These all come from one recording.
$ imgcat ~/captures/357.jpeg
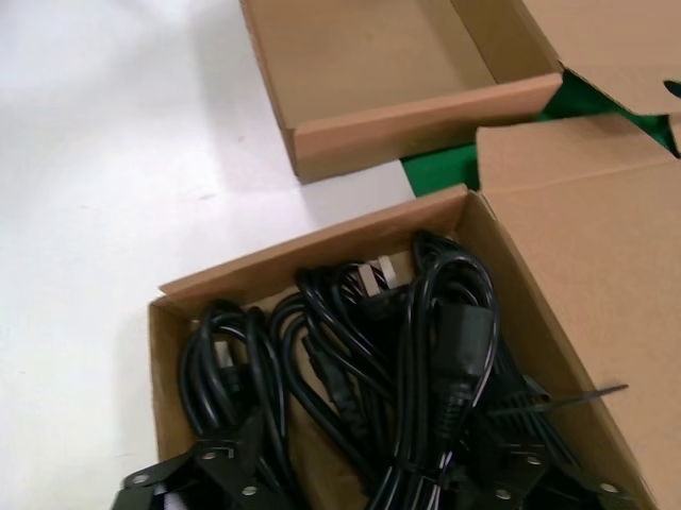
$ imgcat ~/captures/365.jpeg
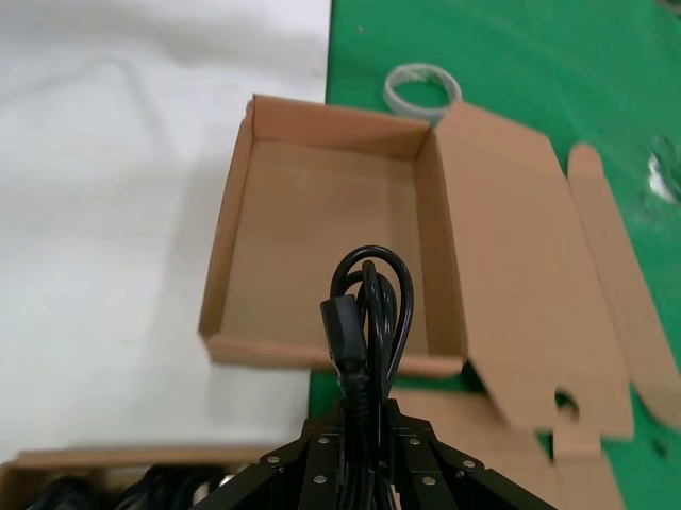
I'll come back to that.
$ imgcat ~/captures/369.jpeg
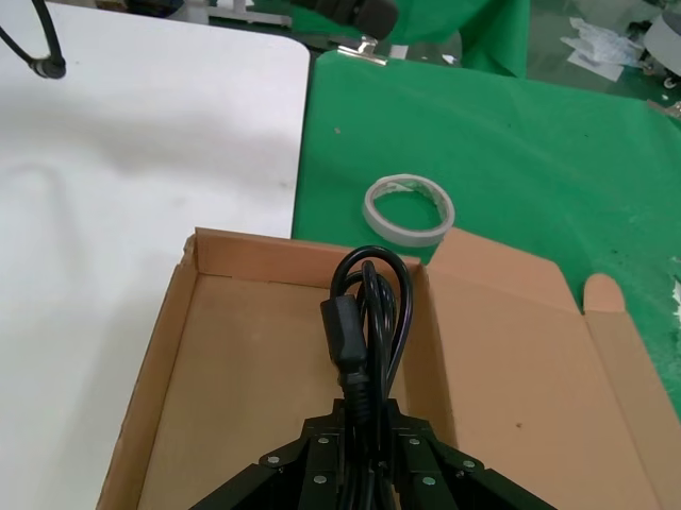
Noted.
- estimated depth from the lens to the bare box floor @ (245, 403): 287 mm
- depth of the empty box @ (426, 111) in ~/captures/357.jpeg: 251 mm
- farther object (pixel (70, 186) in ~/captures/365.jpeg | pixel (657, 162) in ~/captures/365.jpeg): Pixel (657, 162) in ~/captures/365.jpeg
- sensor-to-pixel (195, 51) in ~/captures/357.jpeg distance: 357 mm
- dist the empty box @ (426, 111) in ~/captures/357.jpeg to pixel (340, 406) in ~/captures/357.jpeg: 179 mm
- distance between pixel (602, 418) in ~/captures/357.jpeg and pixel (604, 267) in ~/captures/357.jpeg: 80 mm
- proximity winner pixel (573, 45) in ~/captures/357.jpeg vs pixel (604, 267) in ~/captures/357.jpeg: Pixel (604, 267) in ~/captures/357.jpeg
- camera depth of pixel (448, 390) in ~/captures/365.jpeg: 328 mm
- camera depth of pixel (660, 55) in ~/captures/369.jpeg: 2443 mm
